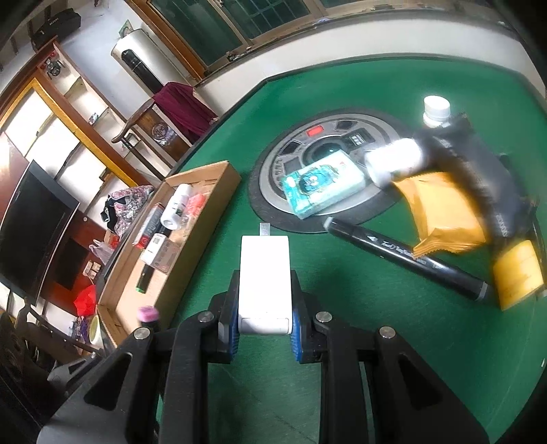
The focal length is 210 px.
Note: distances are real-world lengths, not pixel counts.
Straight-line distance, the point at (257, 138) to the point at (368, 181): 24.5 cm.
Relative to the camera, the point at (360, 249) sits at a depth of 16.0 cm.
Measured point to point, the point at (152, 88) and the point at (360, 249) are 189.8 cm apart.
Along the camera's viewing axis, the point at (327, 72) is 42.9 cm out.
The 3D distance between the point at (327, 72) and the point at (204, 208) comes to 48.0 cm.
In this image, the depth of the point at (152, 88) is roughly 131.0 cm.
